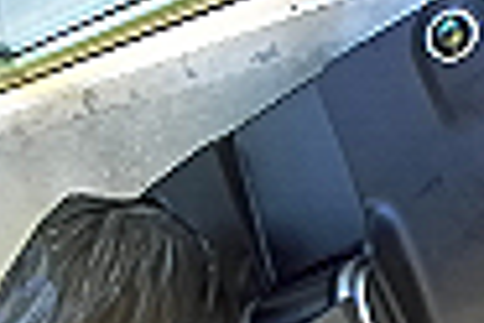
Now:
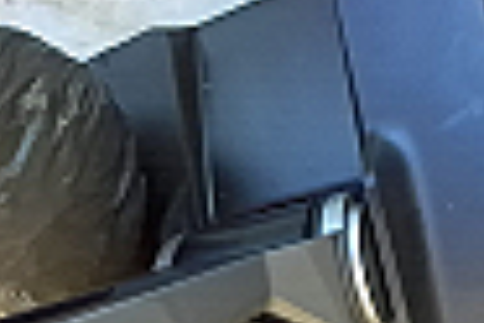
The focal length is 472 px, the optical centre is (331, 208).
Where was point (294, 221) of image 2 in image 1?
[320, 288]
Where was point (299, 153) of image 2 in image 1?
[325, 220]
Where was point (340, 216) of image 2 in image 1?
[350, 282]
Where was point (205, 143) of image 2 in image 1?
[258, 222]
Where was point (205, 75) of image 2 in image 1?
[247, 170]
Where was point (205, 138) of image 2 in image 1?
[258, 218]
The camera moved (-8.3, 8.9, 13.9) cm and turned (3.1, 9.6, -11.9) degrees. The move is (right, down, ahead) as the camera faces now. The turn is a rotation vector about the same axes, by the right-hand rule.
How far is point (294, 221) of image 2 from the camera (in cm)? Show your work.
In image 1: (320, 288)
Lens distortion: small
Corrected for the turn = (320, 288) rotated by (-3.1, -9.6, 11.9) degrees = (220, 304)
Disparity in y = 304 − 221 = 83 px
Pixels from centre = 304 − 208 = 96 px
Depth = (focal length × move down − pixels from centre × move ahead) / disparity = (472 × 8.9 − 96 × 13.9) / 83 = (4200.8 − 1334.4) / 83 = 2866.4 / 83 = 34.5 cm
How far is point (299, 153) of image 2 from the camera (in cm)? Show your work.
In image 1: (325, 220)
Lens distortion: small
Corrected for the turn = (325, 220) rotated by (-3.1, -9.6, 11.9) degrees = (240, 236)
Disparity in y = 236 − 153 = 83 px
Pixels from centre = 236 − 208 = 28 px
Depth = (focal length × move down − pixels from centre × move ahead) / disparity = (472 × 8.9 − 28 × 13.9) / 83 = (4200.8 − 389.2) / 83 = 3811.6 / 83 = 45.9 cm
